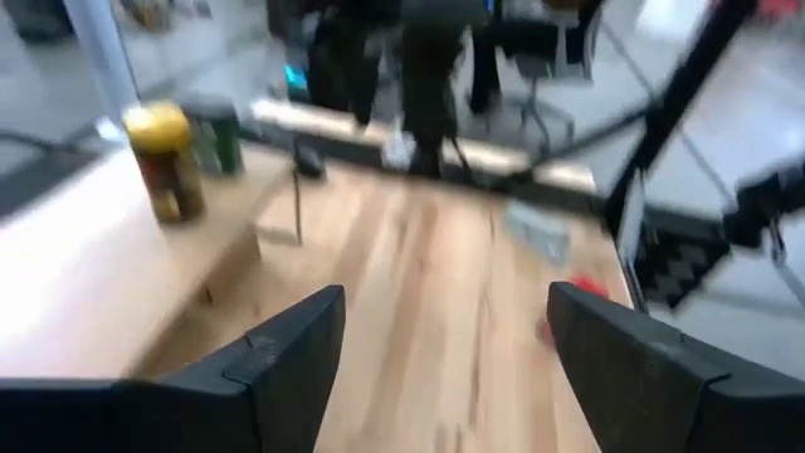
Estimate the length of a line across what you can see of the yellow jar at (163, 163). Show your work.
Physical span ≈ 4.5 cm
Opposite edges: (141, 171), (192, 153)
Span in pixels = √((192 − 141)² + (171 − 153)²) = 54 px
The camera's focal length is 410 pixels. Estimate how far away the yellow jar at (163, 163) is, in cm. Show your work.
Distance from the camera = focal length × physical span ÷ span in pixels = 410 × 4.5 ÷ 54 = 34.2 cm
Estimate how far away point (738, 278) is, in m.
1.96
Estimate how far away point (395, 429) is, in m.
0.43
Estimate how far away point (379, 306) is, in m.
0.55
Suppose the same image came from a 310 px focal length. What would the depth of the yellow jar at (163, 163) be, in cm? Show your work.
Distance from the camera = focal length × physical span ÷ span in pixels = 310 × 4.5 ÷ 54 = 25.8 cm
